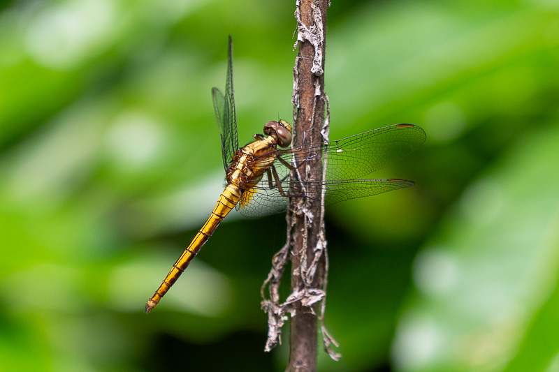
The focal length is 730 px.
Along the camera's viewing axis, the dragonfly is 0.12 m out.
